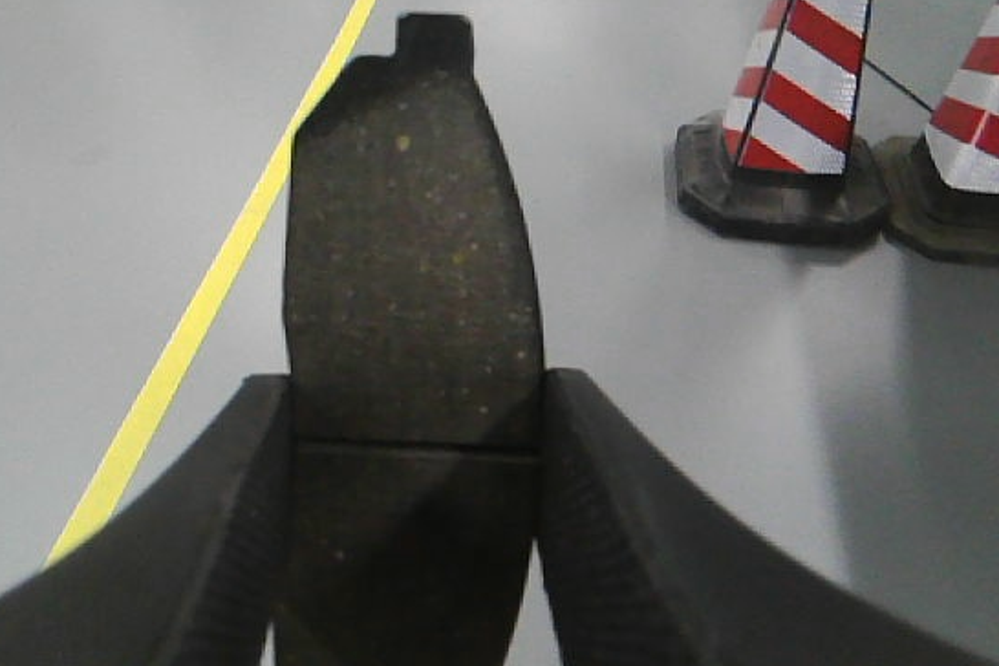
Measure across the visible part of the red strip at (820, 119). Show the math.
True size ≈ 17.3 cm
Edge pixels: (768, 85), (849, 139)
Apparent size = √((849 − 768)² + (139 − 85)²) = 97 px
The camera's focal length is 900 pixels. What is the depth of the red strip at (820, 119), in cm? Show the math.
Distance from the camera = focal length × true size / apparent size = 900 × 17.3 / 97 = 160.5 cm
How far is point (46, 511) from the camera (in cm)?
125.3
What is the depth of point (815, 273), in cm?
158.4
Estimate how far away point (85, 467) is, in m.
1.308
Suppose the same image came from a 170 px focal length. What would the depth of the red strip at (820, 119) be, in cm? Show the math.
Distance from the camera = focal length × true size / apparent size = 170 × 17.3 / 97 = 30.3 cm
